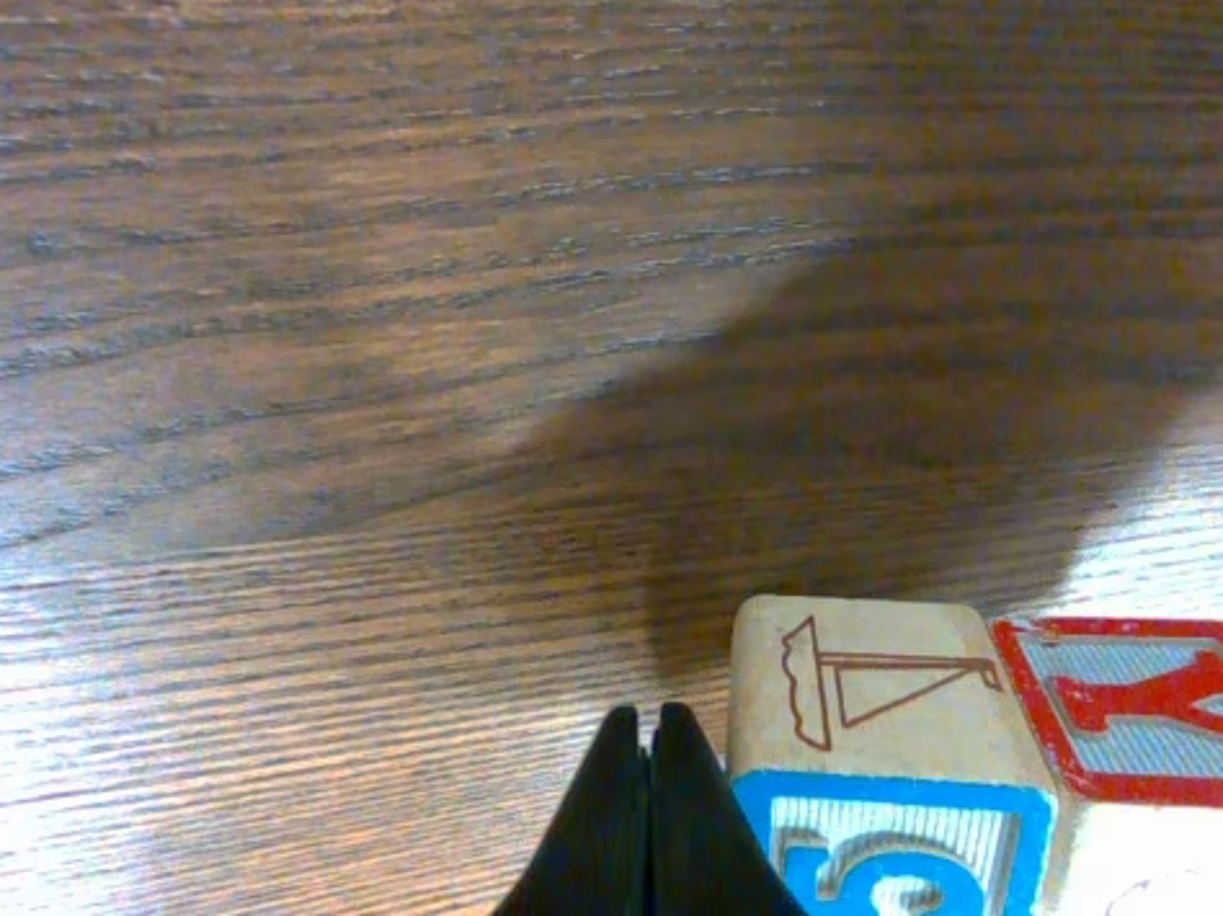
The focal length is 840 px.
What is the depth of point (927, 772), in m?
0.078
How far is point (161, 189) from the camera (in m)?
0.074
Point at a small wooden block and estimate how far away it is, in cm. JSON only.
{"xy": [883, 759], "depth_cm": 7.9}
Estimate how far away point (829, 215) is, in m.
0.093
